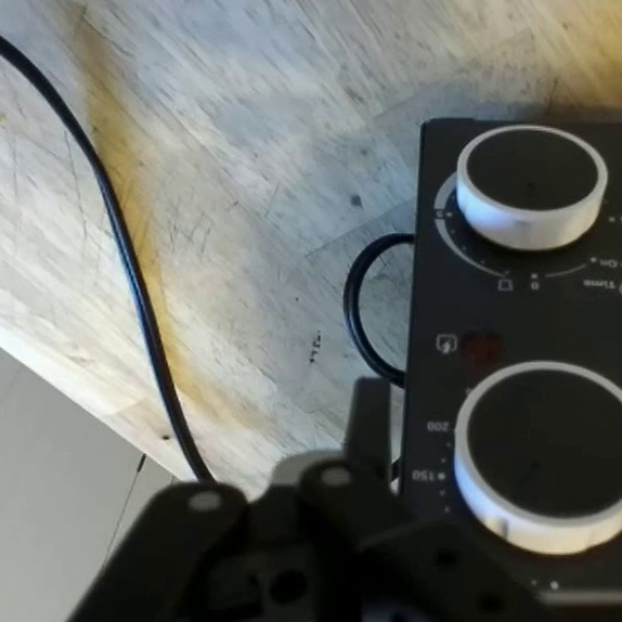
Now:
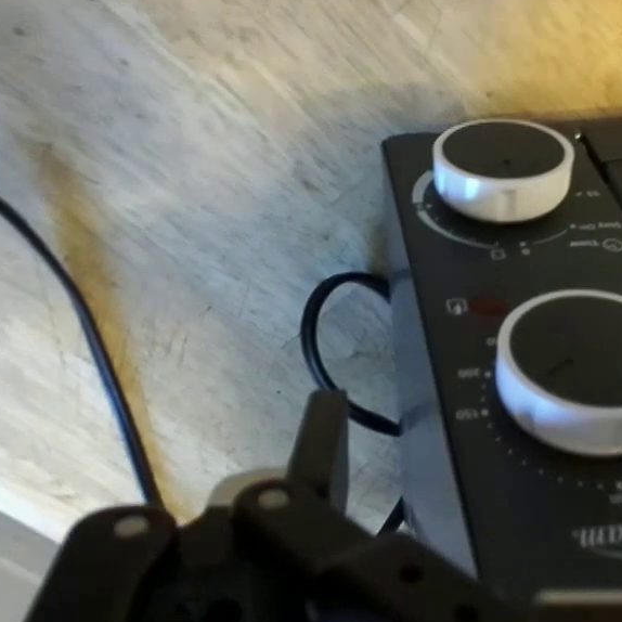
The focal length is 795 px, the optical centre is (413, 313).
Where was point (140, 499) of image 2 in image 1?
[155, 385]
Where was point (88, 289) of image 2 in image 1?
[113, 164]
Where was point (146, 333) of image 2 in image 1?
[170, 218]
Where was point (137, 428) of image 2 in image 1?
[152, 309]
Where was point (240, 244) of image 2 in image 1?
[273, 144]
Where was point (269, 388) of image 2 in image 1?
[287, 293]
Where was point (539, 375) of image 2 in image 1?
moved
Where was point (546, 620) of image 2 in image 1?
on the gripper
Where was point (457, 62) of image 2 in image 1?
out of view
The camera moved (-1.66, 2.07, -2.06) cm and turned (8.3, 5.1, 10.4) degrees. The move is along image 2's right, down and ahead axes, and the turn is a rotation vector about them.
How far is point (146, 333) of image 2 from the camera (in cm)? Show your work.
Match in image 1: (170, 218)
Lens distortion: small
Corrected for the turn = (170, 218) rotated by (-8.3, -5.1, -10.4) degrees = (88, 385)
Parallax in x = 88 - 146 = -58 px
Pixels from centre = 88 - 413 = -325 px
Depth = (focal length × move right - pixels from centre × move ahead) / parallax = (795 × (-1.66) - (-325) × (-2.06)) / (-58) = (-1319.7 - 669.5) / (-58) = -1989.2 / (-58) = 34.3 cm
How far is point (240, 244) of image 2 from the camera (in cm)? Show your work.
Match in image 1: (273, 144)
Lens distortion: small
Corrected for the turn = (273, 144) rotated by (-8.3, -5.1, -10.4) degrees = (184, 293)
Parallax in x = 184 - 240 = -56 px
Pixels from centre = 184 - 413 = -229 px
Depth = (focal length × move right - pixels from centre × move ahead) / parallax = (795 × (-1.66) - (-229) × (-2.06)) / (-56) = (-1319.7 - 471.74) / (-56) = -1791.44 / (-56) = 32.0 cm
